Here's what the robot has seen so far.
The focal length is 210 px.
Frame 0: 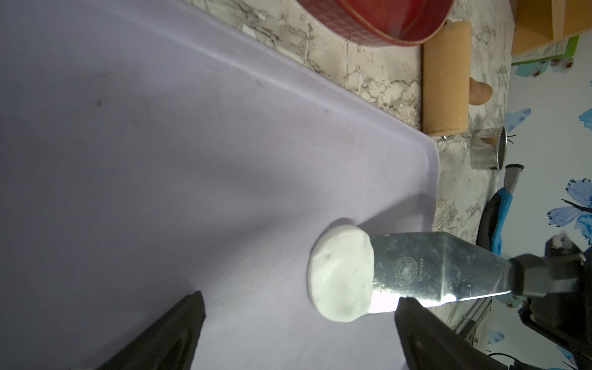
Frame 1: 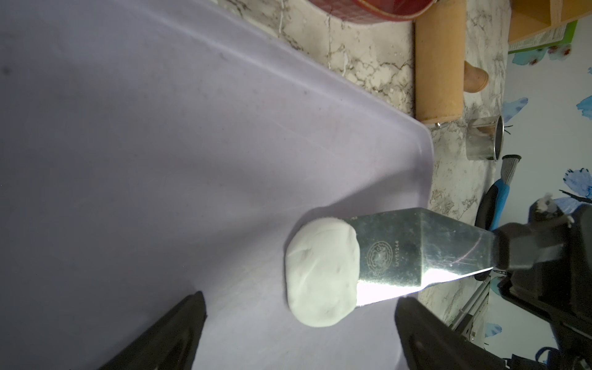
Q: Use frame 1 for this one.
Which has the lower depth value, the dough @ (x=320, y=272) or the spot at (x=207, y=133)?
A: The spot at (x=207, y=133) is nearer.
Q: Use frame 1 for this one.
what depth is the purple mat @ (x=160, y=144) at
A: Roughly 8.4 cm from the viewpoint.
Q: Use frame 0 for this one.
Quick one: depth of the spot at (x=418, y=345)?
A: I'd estimate 8.0 cm.
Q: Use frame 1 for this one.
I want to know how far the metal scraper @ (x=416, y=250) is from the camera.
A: Looks like 13.9 cm.
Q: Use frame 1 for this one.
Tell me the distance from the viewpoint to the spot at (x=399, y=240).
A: 14.1 cm or so.
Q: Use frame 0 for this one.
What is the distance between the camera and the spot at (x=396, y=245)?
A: The depth is 16.3 cm.
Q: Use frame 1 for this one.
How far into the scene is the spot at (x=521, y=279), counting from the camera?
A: 16.9 cm from the camera.
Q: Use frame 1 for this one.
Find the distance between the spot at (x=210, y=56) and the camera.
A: Somewhere near 9.3 cm.
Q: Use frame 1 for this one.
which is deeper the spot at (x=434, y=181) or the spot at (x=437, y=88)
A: Looks like the spot at (x=434, y=181).
